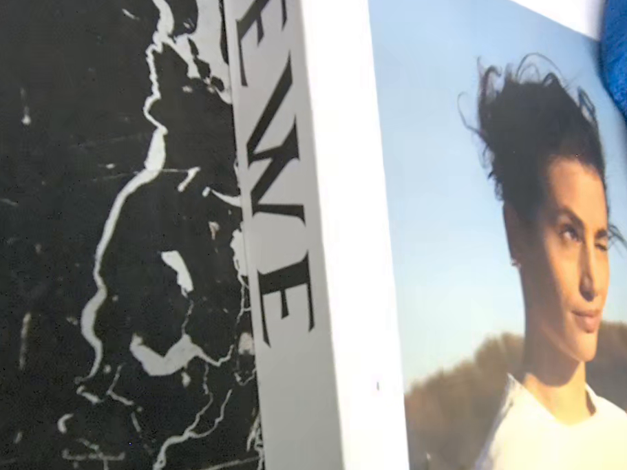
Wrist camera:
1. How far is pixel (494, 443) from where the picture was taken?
~120 mm
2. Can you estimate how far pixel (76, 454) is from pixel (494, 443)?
~104 mm
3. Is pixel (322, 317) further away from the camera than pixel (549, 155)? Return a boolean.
false
